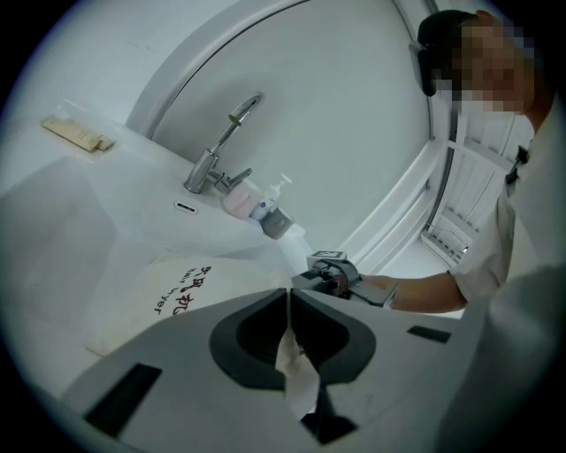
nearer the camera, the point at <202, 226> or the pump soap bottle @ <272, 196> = the point at <202, 226>
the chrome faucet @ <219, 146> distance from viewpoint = 0.259m
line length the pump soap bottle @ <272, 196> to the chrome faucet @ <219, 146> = 0.202m
